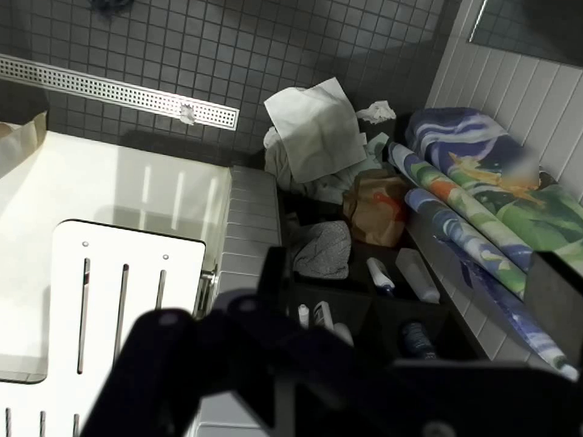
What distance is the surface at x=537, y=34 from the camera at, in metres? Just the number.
1.40
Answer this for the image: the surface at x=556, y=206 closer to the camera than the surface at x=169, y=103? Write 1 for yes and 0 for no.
1
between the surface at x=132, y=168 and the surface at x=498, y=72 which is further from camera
surface at x=132, y=168
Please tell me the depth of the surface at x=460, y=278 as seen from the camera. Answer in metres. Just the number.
1.10
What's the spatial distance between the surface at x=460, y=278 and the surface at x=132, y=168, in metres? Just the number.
1.14
